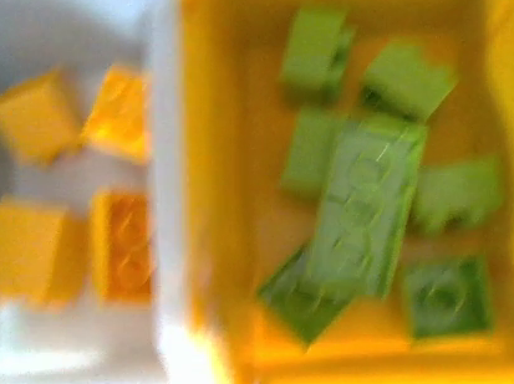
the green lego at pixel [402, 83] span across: 31 millimetres.
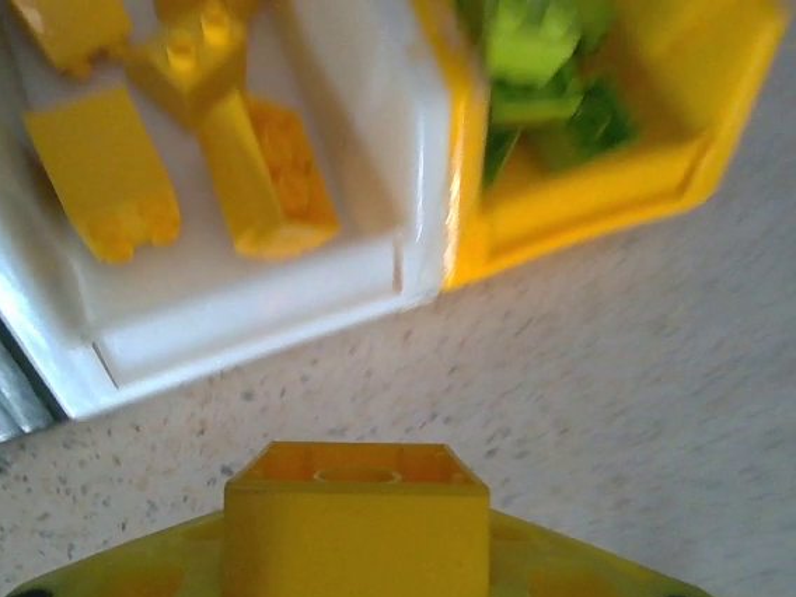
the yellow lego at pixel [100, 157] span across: 31 millimetres.
